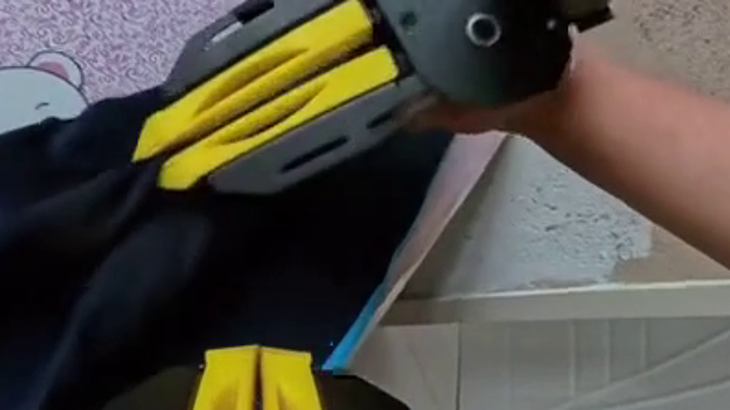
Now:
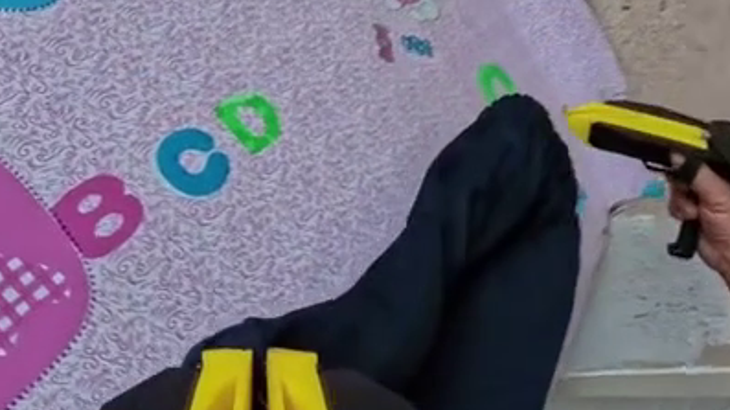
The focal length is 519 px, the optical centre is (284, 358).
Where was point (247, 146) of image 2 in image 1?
out of view
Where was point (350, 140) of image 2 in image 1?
out of view
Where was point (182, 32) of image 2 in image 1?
out of view
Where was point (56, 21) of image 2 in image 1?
out of view
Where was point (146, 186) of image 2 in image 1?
out of view
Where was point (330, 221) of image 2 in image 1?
out of view
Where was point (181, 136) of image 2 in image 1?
out of view
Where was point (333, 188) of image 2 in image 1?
out of view
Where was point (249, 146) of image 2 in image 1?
out of view
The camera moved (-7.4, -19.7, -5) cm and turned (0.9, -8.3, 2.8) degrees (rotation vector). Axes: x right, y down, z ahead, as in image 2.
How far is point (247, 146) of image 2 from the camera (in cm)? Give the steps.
Match in image 1: out of view, so can't triangulate
Depth ~ 35.4 cm
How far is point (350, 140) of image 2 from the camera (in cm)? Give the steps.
Match in image 1: out of view, so can't triangulate
Depth ~ 41.7 cm
